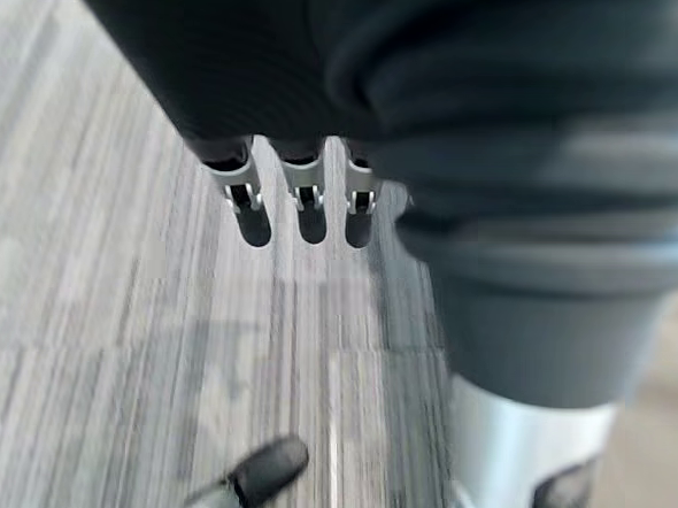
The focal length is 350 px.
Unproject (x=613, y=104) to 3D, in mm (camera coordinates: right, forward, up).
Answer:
(39, 51, 22)

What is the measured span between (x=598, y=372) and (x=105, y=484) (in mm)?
606

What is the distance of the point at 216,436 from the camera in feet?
1.63

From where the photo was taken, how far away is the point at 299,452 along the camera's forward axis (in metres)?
0.50

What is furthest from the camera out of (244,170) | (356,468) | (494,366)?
(356,468)

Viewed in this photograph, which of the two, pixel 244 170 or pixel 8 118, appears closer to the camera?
pixel 244 170

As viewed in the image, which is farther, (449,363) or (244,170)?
(244,170)

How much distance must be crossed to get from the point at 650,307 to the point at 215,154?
115 millimetres

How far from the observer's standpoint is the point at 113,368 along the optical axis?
51.5 centimetres

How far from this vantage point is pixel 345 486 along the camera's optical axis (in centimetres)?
49.7

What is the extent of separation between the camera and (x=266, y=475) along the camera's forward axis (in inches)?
18.14

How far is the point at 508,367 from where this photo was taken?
0.241 ft

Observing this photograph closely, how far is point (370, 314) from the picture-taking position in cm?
61.0

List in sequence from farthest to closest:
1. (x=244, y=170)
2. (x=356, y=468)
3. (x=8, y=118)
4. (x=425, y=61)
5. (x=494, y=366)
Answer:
(x=8, y=118), (x=356, y=468), (x=244, y=170), (x=494, y=366), (x=425, y=61)

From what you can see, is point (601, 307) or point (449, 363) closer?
point (601, 307)

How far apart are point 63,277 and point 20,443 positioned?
24.2 cm

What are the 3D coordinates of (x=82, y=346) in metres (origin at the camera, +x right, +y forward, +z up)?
(-0.388, 0.521, -0.140)

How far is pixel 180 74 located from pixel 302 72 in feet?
0.08

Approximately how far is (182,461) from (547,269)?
0.57m

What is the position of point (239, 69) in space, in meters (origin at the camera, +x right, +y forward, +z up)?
(-0.019, 0.068, 0.035)

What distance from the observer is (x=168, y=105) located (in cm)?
7.9

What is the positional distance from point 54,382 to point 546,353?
64.5 centimetres

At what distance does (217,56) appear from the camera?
0.07m
